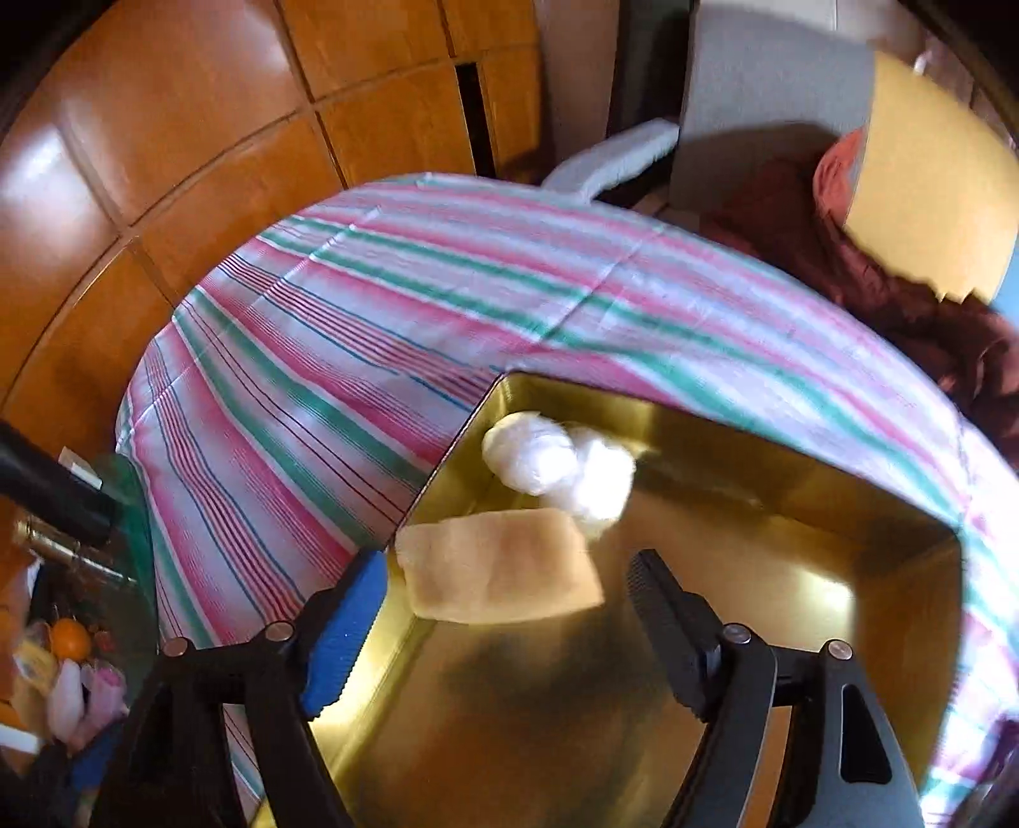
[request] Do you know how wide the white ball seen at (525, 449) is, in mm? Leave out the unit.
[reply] 36
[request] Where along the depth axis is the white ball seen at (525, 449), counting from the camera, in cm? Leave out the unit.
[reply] 16
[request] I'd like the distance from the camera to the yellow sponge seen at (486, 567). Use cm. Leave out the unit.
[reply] 13
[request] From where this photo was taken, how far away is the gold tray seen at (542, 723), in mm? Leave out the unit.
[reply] 143
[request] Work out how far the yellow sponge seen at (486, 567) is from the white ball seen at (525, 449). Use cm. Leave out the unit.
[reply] 5
